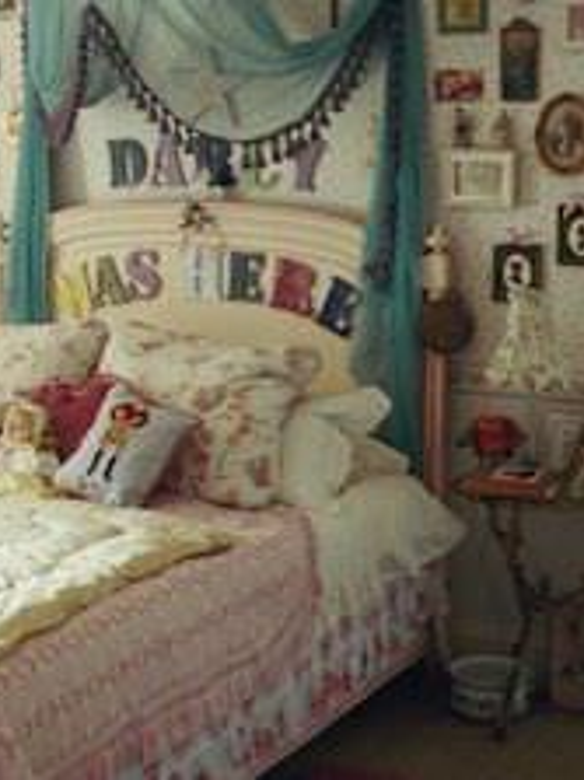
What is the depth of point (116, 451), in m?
4.207
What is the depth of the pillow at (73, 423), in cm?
436.3
